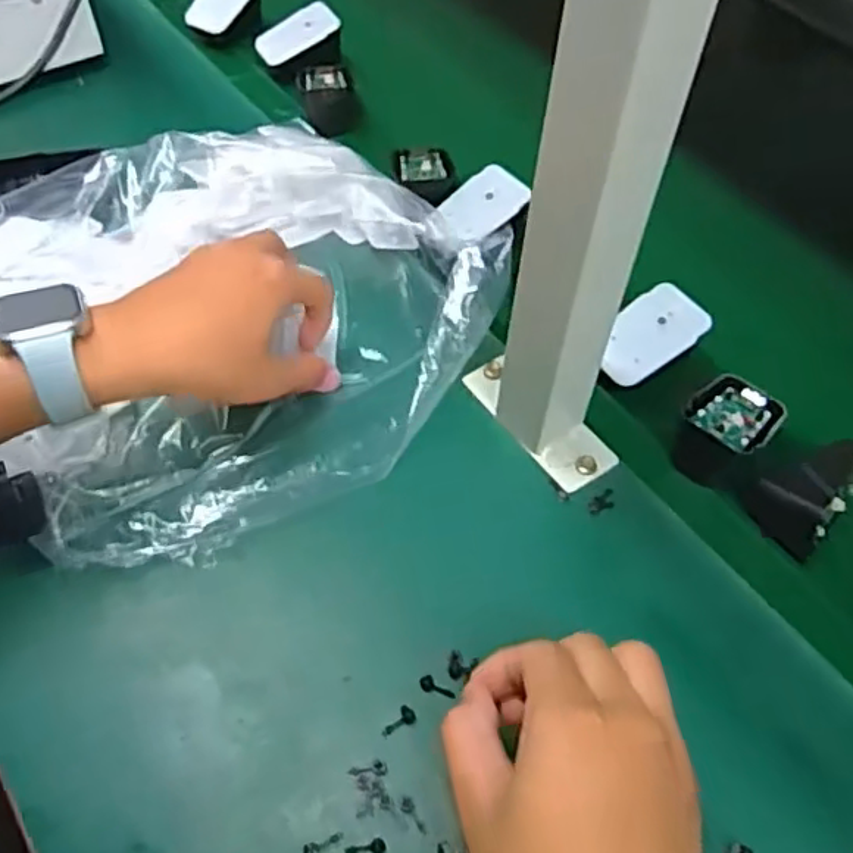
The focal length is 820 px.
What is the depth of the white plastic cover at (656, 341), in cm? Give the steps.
Edges: (600, 371), (694, 301)
Physical size ≈ 7.1 cm
Apparent size = √((694 - 600)² + (371 - 301)²) = 117 px
Depth = focal length × physical size / apparent size = 820 × 7.1 / 117 = 49.8 cm
